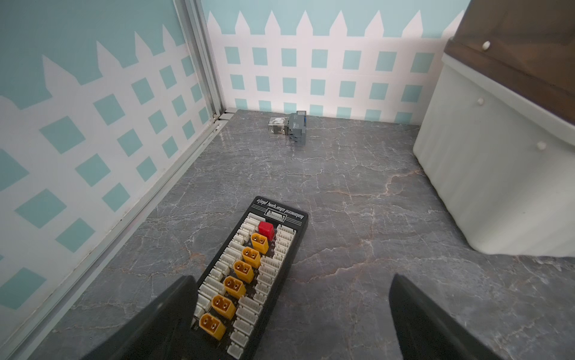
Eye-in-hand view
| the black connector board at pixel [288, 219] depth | 0.217 metres |
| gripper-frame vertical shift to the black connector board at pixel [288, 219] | down: 0.050 metres |
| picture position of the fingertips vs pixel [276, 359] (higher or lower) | higher |
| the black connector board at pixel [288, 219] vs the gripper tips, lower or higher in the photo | higher |
